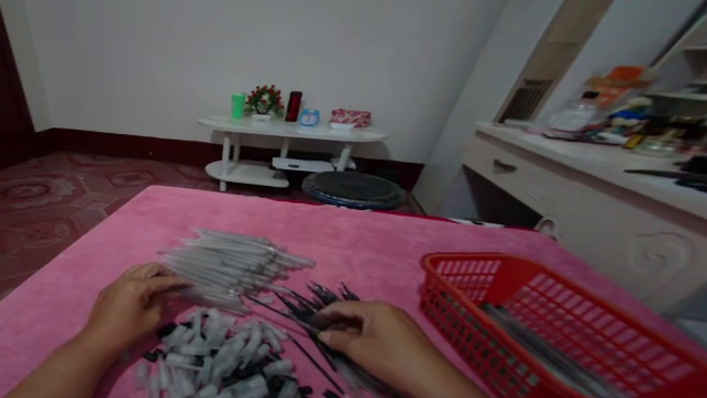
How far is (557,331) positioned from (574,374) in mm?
71

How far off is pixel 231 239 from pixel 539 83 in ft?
4.69

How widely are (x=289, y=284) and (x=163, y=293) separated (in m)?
0.18

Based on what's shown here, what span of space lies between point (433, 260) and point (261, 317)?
0.22 metres

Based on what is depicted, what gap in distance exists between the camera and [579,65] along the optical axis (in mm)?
1478

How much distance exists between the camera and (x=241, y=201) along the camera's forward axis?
68.4 centimetres

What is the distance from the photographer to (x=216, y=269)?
1.352 feet

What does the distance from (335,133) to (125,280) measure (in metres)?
1.80

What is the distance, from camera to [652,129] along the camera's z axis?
1383 mm

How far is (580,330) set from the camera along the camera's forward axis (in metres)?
0.47

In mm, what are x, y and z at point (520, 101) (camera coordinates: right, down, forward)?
(556, -471, 1561)

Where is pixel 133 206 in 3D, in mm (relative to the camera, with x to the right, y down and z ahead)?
(-409, 18, 555)

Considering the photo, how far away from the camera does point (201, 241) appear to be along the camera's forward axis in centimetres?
45.6

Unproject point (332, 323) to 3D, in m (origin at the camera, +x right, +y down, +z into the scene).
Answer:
(-0.021, 0.162, 0.346)

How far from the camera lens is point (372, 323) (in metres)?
0.31

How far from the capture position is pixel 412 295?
511 millimetres

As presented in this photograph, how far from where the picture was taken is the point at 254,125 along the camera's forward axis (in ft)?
6.12
